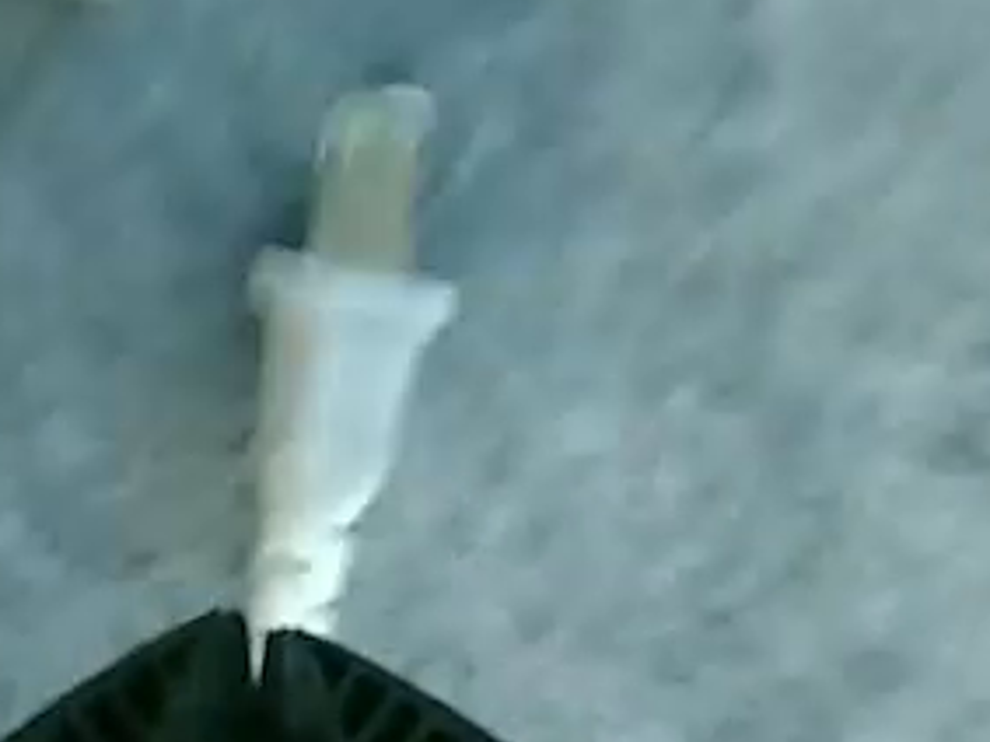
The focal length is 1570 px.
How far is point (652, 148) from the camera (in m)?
0.17
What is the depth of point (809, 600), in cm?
16.8
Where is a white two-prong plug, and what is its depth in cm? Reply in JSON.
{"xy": [341, 348], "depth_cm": 14.3}
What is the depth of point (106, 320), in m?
0.16
